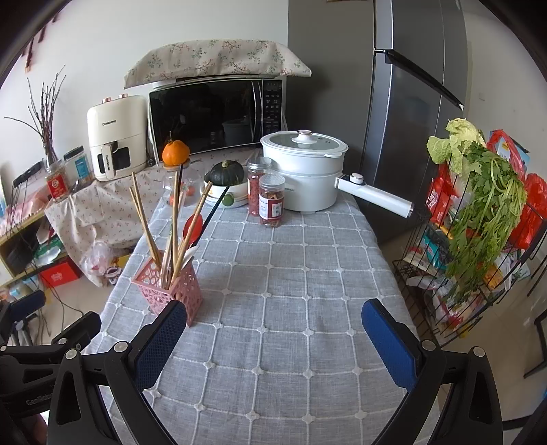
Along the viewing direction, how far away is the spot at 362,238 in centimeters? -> around 48.7cm
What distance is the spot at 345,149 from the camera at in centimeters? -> around 47.7cm
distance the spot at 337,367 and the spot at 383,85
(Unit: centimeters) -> around 70.0cm
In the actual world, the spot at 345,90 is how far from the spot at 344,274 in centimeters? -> around 61.8cm
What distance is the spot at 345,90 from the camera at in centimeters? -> around 56.2cm
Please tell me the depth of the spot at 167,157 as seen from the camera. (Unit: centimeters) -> around 48.6cm
